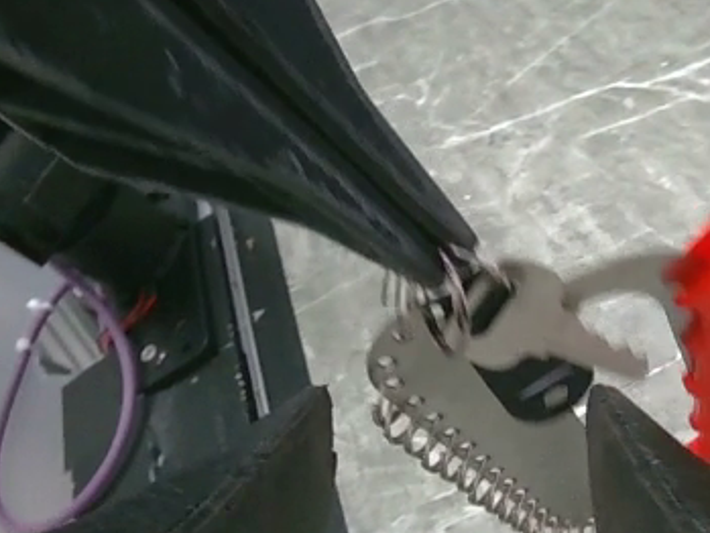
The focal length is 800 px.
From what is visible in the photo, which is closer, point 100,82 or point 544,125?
point 100,82

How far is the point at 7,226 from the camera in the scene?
1.457 ft

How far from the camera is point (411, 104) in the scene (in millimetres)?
506

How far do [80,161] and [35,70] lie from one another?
0.186 ft

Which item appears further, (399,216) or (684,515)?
(399,216)

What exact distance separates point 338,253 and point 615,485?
367mm

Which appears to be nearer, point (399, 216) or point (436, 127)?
point (399, 216)

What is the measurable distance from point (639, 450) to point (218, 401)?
1.232 feet

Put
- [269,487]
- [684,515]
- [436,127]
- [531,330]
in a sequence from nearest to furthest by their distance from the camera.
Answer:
1. [684,515]
2. [269,487]
3. [531,330]
4. [436,127]

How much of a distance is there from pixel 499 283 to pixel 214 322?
0.358 meters

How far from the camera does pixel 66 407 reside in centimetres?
52.2

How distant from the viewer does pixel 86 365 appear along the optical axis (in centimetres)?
53.4

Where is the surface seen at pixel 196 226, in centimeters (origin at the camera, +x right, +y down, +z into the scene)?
(-10.1, -2.5, 54.5)

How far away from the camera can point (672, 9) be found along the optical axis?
1.398ft

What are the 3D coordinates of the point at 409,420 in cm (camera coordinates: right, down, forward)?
(1.3, 3.5, 18.3)

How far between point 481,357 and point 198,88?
76mm

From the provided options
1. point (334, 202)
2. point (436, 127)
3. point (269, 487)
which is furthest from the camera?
point (436, 127)

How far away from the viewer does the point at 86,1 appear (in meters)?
0.104

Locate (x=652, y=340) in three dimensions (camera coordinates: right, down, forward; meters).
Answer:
(0.128, 0.032, 0.330)

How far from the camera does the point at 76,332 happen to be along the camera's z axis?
559 millimetres

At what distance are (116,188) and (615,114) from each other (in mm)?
290

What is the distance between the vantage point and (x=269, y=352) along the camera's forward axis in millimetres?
460

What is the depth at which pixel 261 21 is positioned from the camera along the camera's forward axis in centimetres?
11.5
